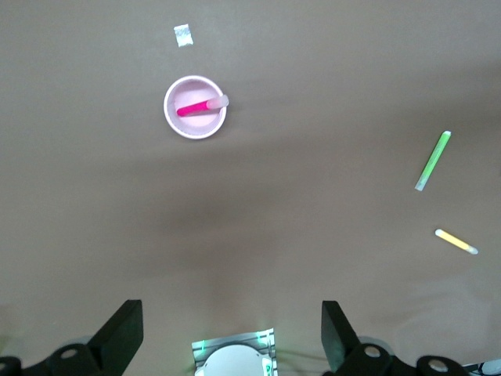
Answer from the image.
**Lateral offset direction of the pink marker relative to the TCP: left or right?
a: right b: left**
b

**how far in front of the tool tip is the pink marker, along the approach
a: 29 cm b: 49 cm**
a

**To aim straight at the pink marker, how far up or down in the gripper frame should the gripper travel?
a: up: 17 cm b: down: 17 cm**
a

